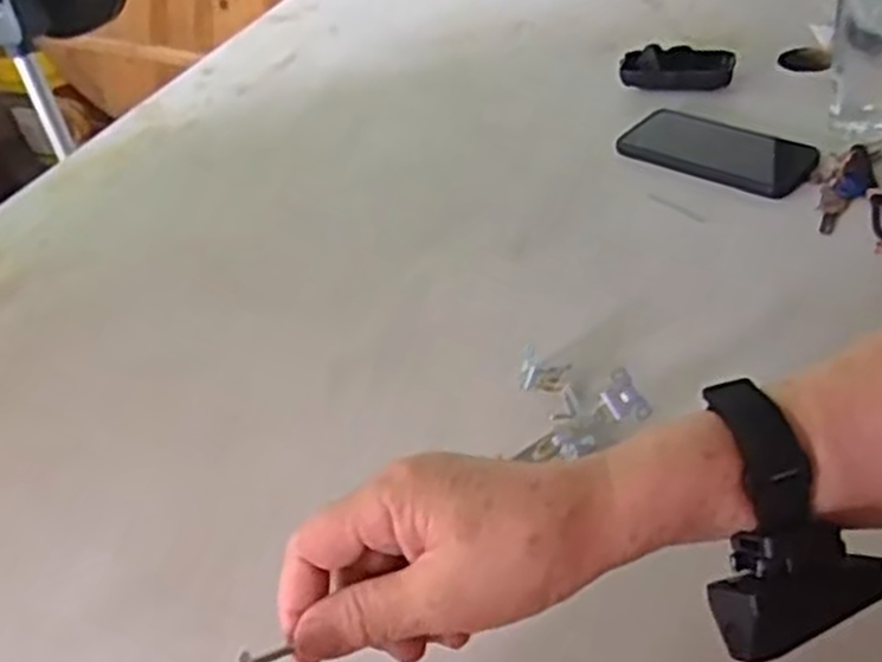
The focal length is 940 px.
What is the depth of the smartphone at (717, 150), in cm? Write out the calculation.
Edges: (626, 130), (810, 177)
Actual size across the view ≈ 16.8 cm
Size in pixels = √((810 − 626)² + (177 − 130)²) = 190 px
Distance = focal length × actual size ÷ size in pixels = 940 × 16.8 ÷ 190 = 83.1 cm
